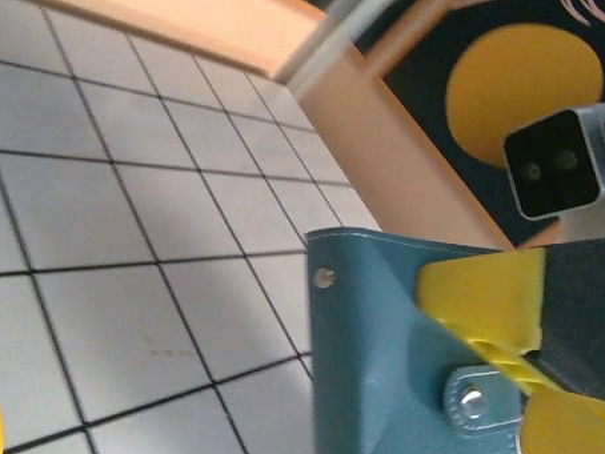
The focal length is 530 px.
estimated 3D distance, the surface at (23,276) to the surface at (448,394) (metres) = 0.254
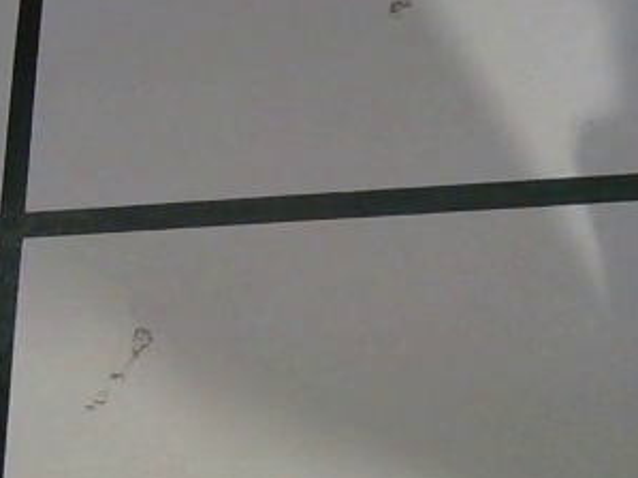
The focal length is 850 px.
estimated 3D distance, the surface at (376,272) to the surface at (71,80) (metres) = 0.056
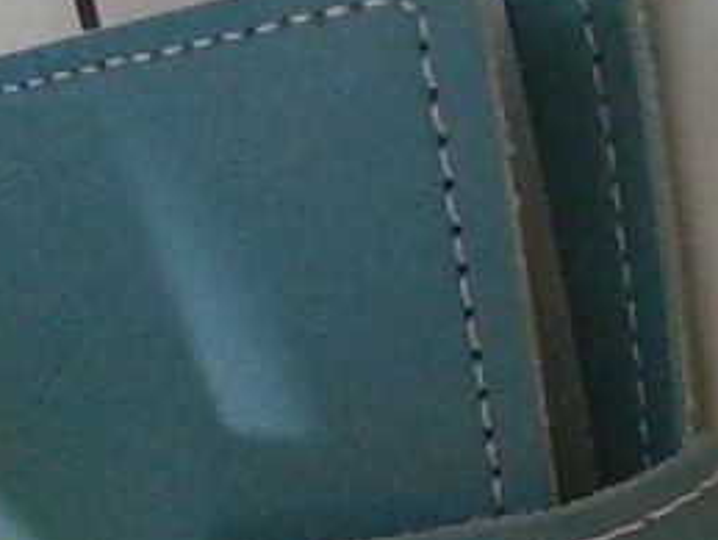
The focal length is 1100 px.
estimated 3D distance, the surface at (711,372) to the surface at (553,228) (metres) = 0.017
